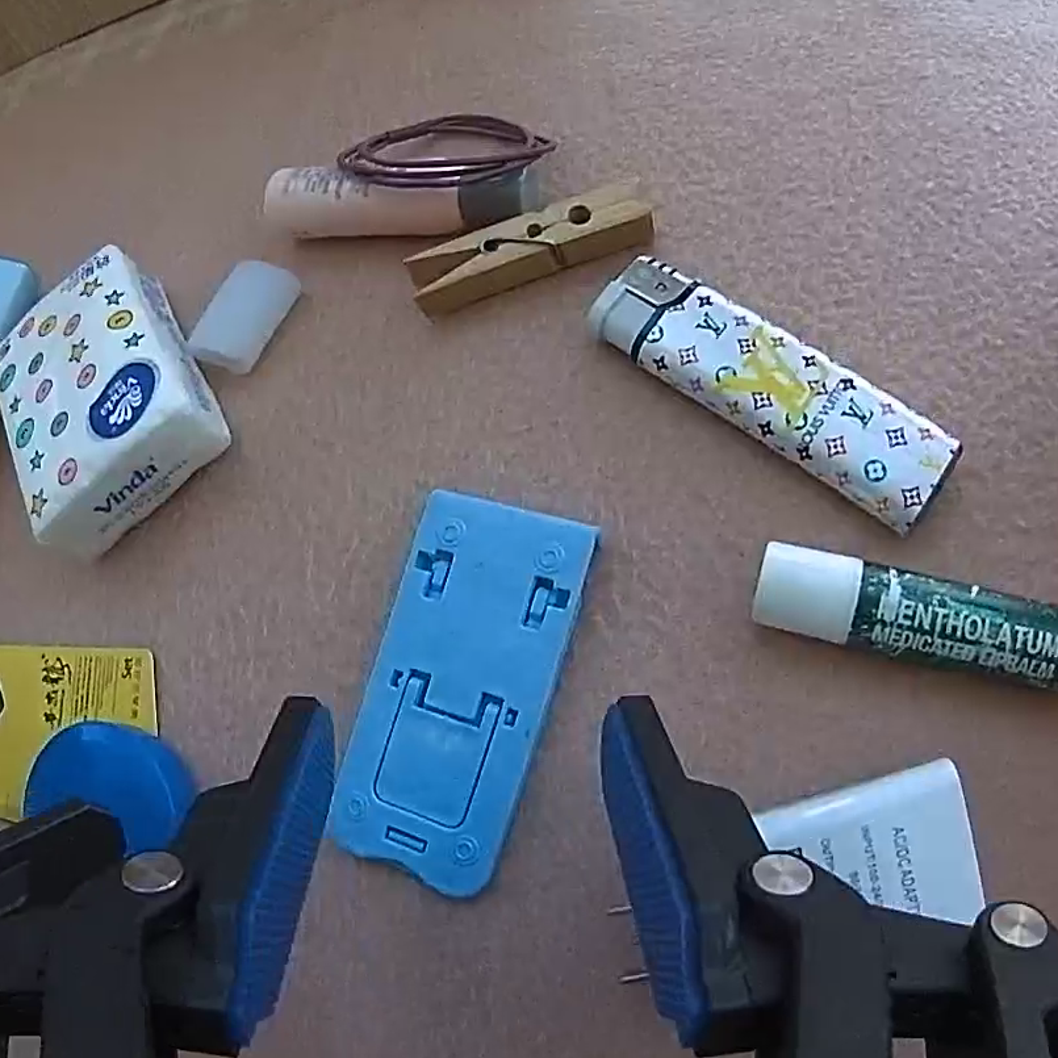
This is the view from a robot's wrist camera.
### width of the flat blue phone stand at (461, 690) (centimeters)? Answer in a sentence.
A grasp on the flat blue phone stand at (461, 690) requires a jaw opening of about 3.7 cm.

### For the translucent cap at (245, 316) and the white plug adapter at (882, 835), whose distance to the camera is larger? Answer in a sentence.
Comparing how far the translucent cap at (245, 316) and the white plug adapter at (882, 835) are from the camera, the farther is the translucent cap.

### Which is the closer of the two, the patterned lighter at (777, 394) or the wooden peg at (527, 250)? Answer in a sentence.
Measured from the camera, the closer of the patterned lighter at (777, 394) and the wooden peg at (527, 250) is the patterned lighter.

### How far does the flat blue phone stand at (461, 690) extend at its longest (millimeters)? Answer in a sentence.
The real-world length of the flat blue phone stand at (461, 690) comes to approximately 77 mm.

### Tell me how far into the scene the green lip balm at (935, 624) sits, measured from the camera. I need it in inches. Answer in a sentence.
The green lip balm at (935, 624) sits 4.8 in from the camera.

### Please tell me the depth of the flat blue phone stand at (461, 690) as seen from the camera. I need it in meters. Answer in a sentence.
The flat blue phone stand at (461, 690) sits 0.156 m from the camera.

